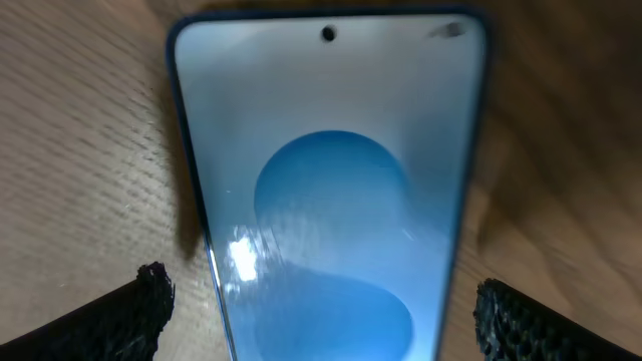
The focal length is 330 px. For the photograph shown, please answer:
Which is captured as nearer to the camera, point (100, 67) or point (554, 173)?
point (100, 67)

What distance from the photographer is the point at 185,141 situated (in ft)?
0.28

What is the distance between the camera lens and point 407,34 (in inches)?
3.03

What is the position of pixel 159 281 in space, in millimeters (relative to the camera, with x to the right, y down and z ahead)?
(-53, 32, 104)

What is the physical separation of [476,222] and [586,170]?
0.04 meters

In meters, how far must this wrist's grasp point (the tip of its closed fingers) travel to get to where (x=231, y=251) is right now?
0.03

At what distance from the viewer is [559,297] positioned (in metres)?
0.12

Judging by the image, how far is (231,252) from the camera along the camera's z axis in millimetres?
98

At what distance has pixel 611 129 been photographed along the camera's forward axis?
0.10 m

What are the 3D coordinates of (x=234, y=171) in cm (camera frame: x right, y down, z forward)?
(-2.4, -0.2, 8.8)

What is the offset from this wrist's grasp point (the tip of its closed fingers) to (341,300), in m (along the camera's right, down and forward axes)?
(0.007, 0.006, 0.013)

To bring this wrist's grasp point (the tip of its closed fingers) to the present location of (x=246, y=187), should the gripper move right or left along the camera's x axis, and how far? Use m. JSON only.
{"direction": "left", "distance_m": 0.020}

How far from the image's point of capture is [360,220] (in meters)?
0.10

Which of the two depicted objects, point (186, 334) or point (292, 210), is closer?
point (292, 210)

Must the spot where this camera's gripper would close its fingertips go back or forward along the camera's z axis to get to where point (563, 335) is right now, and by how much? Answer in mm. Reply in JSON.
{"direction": "back", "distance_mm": 32}

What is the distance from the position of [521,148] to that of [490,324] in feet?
0.17

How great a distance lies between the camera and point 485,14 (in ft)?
0.27

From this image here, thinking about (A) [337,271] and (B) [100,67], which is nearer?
(B) [100,67]

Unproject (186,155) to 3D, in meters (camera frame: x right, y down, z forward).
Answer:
(-0.038, -0.007, 0.089)

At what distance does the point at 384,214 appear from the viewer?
9.5 centimetres

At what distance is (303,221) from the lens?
0.10 m

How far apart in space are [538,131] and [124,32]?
0.12 metres

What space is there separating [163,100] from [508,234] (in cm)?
11.5

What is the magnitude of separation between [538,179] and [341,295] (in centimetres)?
7.3

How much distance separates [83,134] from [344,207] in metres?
0.07
